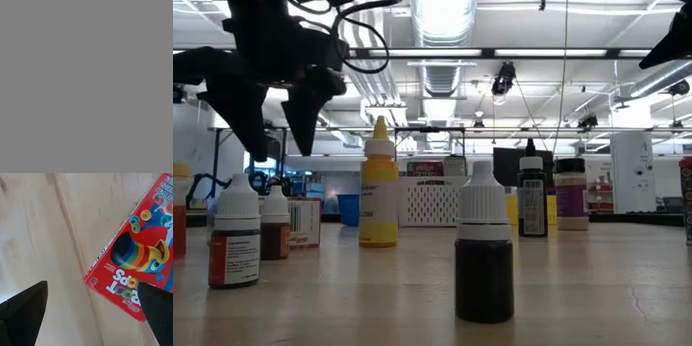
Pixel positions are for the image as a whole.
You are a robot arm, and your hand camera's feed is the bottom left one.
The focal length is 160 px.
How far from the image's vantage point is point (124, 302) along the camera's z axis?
0.157 metres

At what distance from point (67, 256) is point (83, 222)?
4.8cm

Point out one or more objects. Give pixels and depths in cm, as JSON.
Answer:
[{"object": "red cereal box", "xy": [159, 266], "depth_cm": 14.0}]

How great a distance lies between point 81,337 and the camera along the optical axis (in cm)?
22.9

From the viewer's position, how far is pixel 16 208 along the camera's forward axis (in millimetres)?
196

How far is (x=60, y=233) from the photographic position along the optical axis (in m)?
0.193

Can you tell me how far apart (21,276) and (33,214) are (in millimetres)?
92

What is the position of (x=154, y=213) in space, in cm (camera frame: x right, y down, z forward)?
(5.6, -3.7, 13.0)

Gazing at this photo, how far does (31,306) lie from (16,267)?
0.534 feet

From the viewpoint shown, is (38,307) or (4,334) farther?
(38,307)

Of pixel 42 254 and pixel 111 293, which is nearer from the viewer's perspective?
pixel 111 293

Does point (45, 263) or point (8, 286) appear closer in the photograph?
point (45, 263)

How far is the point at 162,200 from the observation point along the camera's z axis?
126mm

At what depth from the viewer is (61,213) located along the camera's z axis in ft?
0.612

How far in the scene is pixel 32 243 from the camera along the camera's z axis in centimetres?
20.5

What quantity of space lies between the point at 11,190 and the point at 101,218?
119 millimetres

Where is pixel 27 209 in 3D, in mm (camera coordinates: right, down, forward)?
(-74, -63, 194)

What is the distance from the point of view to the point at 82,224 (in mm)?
185
